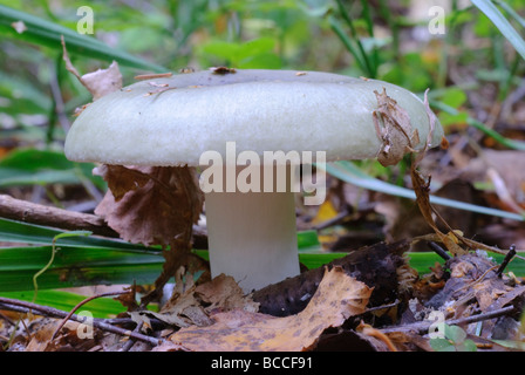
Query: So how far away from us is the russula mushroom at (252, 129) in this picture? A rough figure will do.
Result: ~19 cm.
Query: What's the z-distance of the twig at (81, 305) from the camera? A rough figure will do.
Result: ~22 cm.
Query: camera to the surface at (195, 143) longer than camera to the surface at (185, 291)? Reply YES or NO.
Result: NO.
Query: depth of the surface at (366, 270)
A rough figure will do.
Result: ~22 cm.
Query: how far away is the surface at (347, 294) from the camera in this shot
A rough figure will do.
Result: ~20 cm.
